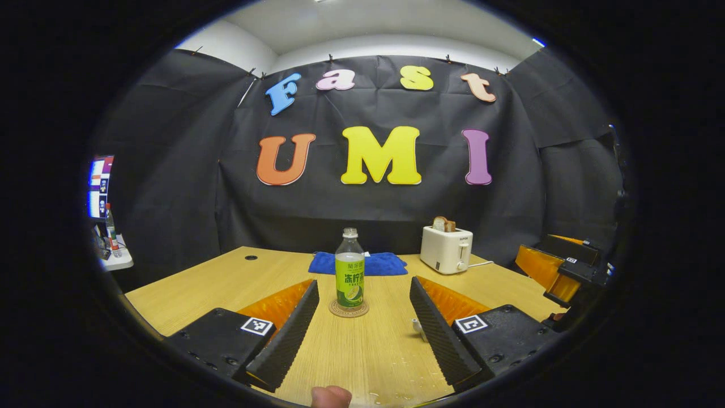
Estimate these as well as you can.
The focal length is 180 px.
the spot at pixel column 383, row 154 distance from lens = 70 centimeters
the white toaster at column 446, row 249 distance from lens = 49 centimeters
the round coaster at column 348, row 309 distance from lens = 32 centimeters
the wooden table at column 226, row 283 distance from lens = 34 centimeters
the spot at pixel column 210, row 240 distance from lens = 61 centimeters
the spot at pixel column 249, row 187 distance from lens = 71 centimeters
